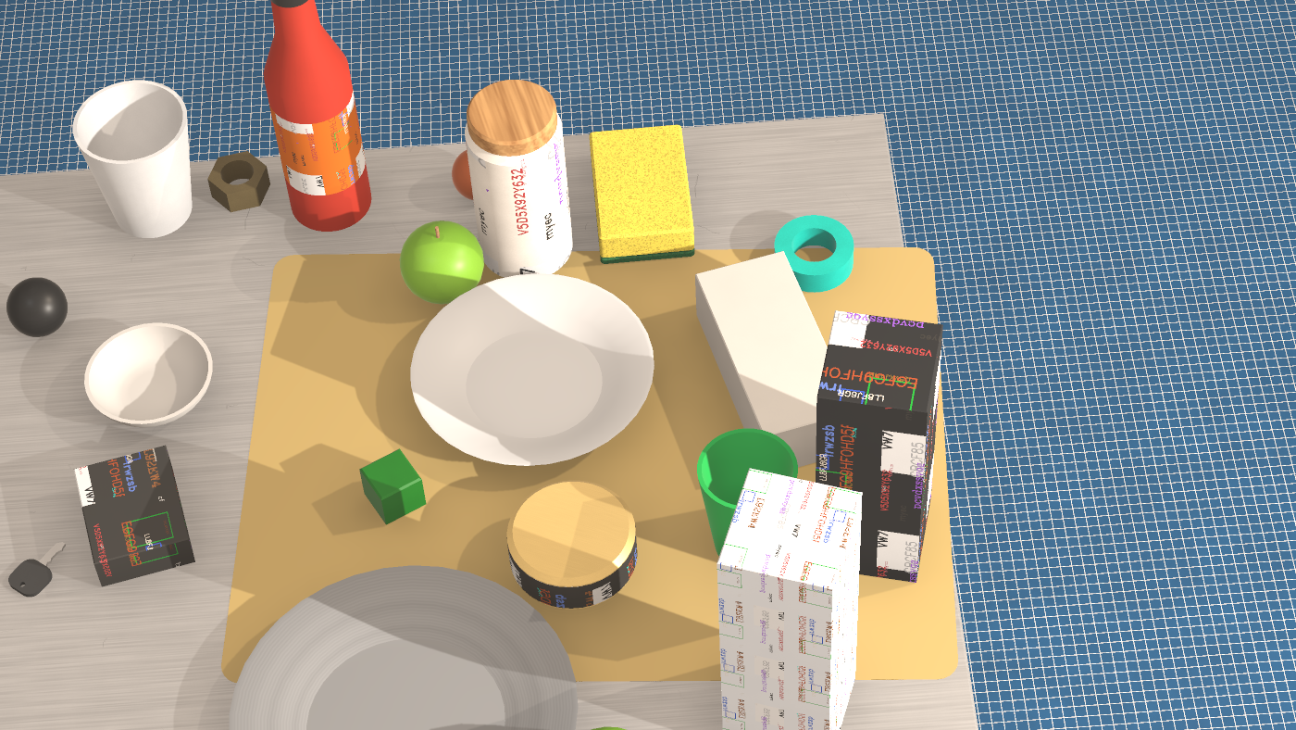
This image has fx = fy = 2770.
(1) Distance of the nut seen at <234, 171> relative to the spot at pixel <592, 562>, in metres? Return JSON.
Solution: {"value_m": 0.47}
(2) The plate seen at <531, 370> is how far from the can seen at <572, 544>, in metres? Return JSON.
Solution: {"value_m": 0.18}
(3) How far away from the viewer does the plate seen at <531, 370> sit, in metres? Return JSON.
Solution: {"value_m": 1.95}
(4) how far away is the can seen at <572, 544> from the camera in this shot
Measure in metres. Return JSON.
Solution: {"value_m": 1.82}
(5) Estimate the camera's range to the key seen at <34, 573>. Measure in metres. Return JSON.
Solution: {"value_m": 1.86}
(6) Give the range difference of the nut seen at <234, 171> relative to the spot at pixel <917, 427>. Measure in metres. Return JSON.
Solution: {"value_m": 0.37}
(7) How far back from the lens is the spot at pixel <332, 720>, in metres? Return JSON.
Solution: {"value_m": 1.78}
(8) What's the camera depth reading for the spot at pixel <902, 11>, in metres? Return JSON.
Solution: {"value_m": 3.36}
